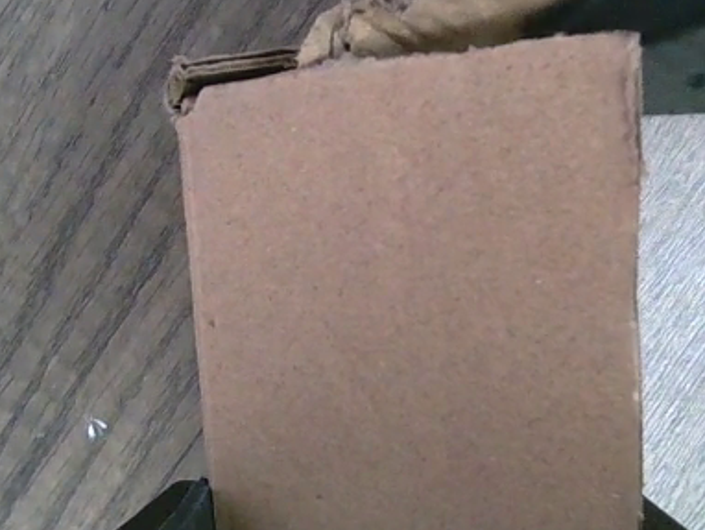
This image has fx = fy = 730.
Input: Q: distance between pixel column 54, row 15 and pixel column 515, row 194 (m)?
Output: 0.145
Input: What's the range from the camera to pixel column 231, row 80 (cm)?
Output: 8.3
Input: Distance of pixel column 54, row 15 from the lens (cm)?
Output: 17.1
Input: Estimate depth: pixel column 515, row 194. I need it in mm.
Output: 65
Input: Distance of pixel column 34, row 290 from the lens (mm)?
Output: 179
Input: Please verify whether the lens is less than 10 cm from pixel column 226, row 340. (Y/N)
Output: Y
